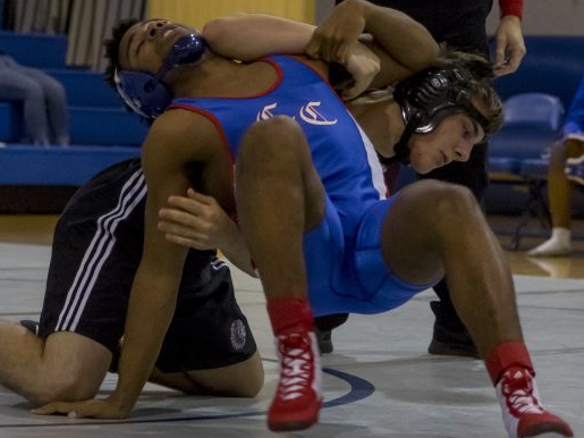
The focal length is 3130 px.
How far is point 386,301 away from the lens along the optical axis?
5.21 metres

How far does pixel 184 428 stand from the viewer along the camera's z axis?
17.2ft

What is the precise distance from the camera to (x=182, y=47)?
5452 millimetres

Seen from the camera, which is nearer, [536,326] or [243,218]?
[243,218]

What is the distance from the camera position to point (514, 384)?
14.4 ft

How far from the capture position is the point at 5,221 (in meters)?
18.5

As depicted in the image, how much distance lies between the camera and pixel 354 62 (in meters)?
5.42

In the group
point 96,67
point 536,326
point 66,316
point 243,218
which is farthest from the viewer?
point 96,67

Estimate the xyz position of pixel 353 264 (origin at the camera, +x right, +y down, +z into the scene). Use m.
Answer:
(0.10, 0.08, 5.12)

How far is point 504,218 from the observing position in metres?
21.4

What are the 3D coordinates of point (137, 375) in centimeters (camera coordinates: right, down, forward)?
(-26, 27, 535)

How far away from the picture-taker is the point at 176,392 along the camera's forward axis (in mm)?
6263

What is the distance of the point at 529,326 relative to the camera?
8836 millimetres

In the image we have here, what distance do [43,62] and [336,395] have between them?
684 inches

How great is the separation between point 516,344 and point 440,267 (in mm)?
465

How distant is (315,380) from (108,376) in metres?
2.15

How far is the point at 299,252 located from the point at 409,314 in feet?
15.2

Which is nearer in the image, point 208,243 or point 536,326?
point 208,243

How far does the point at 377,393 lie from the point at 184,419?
0.88 metres

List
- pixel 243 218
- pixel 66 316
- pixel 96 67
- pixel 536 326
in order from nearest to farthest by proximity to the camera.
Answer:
pixel 243 218
pixel 66 316
pixel 536 326
pixel 96 67

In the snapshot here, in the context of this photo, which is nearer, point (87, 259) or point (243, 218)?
point (243, 218)

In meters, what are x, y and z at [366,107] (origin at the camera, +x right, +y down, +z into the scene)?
(0.14, -0.21, 5.84)

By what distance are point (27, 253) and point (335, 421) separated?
7.95 meters
